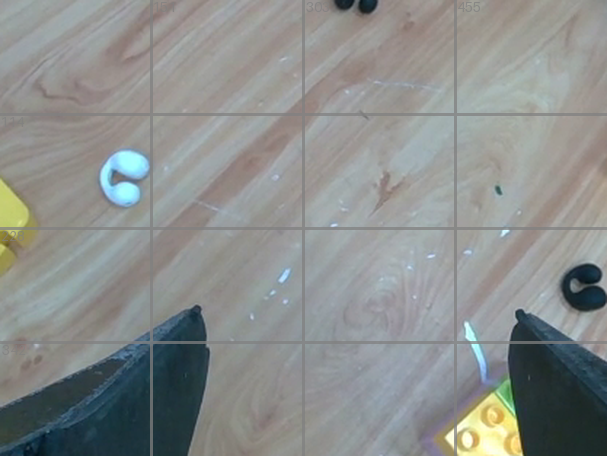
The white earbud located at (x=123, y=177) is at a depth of 12.9 inches.
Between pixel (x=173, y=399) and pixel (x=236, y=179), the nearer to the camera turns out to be pixel (x=173, y=399).
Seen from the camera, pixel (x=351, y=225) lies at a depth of 13.2 inches.
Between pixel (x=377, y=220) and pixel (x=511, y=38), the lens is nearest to pixel (x=377, y=220).
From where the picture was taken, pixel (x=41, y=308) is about 11.9 inches away.
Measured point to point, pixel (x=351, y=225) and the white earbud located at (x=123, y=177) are 4.7 inches apart.
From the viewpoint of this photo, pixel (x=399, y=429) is 11.8 inches away.
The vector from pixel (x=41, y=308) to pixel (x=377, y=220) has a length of 6.7 inches.
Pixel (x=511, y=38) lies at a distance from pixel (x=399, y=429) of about 9.9 inches.
